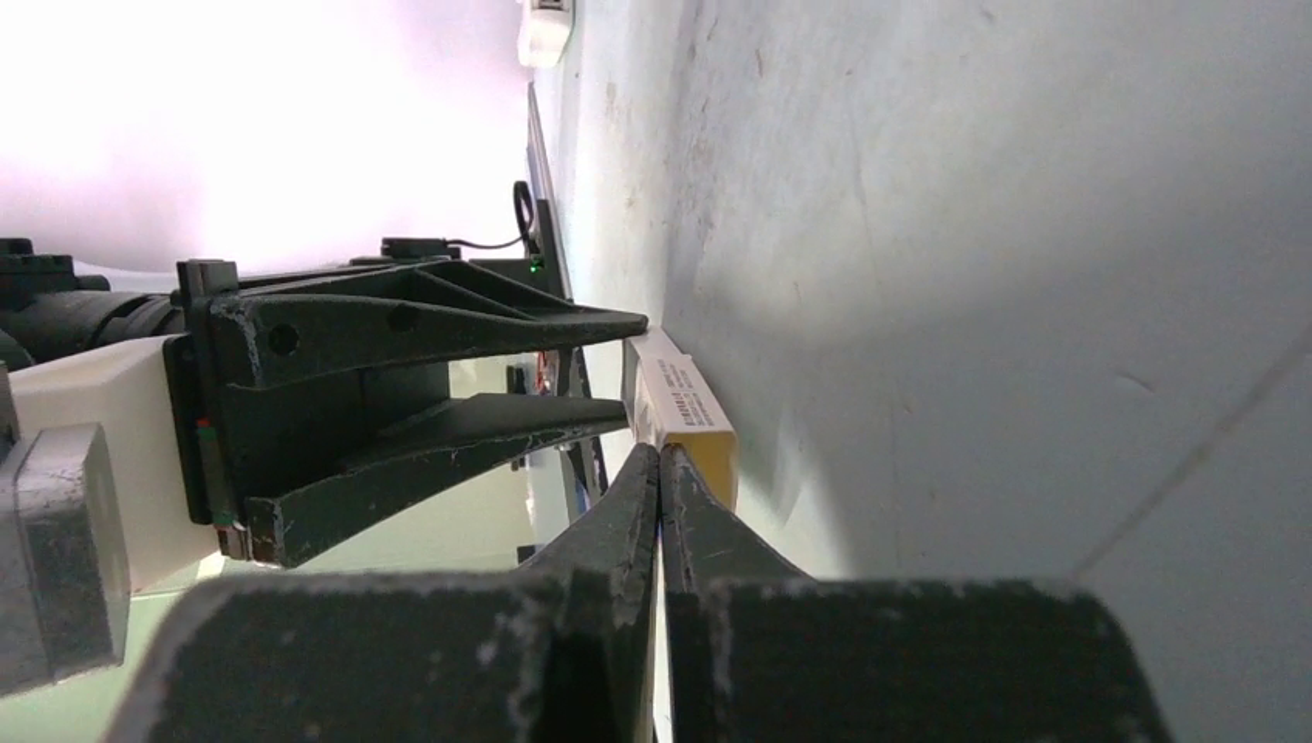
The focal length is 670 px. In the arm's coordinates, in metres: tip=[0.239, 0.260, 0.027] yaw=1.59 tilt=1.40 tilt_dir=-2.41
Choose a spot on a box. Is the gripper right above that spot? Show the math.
Box: pixel (676, 414)
Spot straight below the gripper: (658, 452)
Offset right in the image ≈ -0.007 m (measured in the arm's xy plane; from this camera angle, the point appears right of the landing spot)
Offset up in the image ≈ 0.007 m
Image right, in the arm's axes = (cos(yaw), sin(yaw)) = (cos(1.59), sin(1.59)) = (-0.019, 1.000)
Image up, in the arm's axes = (-sin(yaw), cos(yaw)) = (-1.000, -0.019)
Move = offset right × image right + offset up × image up = -0.007 × (-0.019, 1.000) + 0.007 × (-1.000, -0.019) = (-0.007, -0.007) m
New position = tip + move = (0.239, 0.260) + (-0.007, -0.007) = (0.232, 0.253) m
Length of the move = √((-0.007)² + (-0.007)²) = 0.010 m
Lined up (within 0.02 m)? 0.010 < 0.02, so yes
